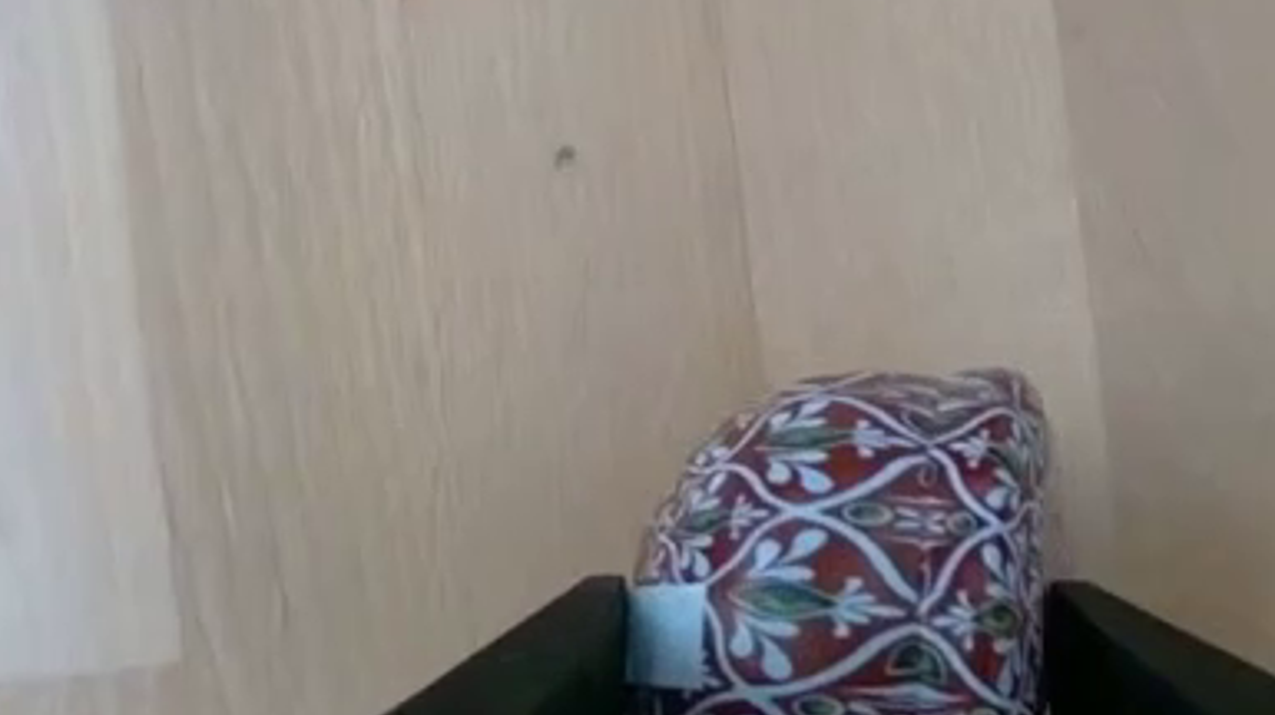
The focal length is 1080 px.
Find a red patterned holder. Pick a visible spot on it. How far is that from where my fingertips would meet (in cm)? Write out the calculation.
Where the fingertips would meet: at (850, 627), depth ≈ 10.9 cm
Red patterned holder: at (846, 660), depth ≈ 9.1 cm
Ahead = object depth - fingertip depth = 9.1 - 10.9 = -1.8 cm
Right of the fingertips ≈ -0.2 cm
Down from the fingertips ≈ 0.0 cm
Straight-line distance = sqrt(ahead^2 + right^2 + down^2) = sqrt((-1.8)^2 + (-0.2)^2 + 0.0^2) = 1.8 cm
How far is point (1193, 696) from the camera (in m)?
0.08
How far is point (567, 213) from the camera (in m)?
0.16
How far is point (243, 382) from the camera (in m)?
0.16
